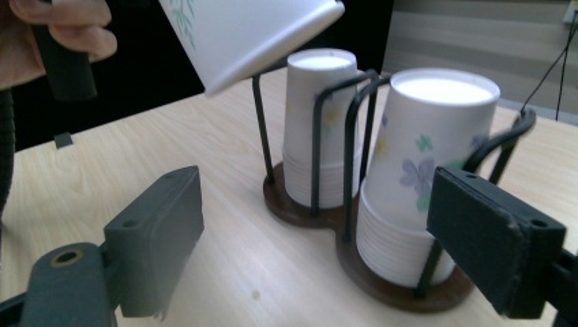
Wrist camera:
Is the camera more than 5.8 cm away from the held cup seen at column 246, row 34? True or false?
True
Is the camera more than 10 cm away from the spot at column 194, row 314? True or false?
True
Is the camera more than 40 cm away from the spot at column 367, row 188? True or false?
False
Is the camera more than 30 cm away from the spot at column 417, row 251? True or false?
False
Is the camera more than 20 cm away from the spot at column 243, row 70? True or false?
False
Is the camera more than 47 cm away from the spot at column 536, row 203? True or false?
False
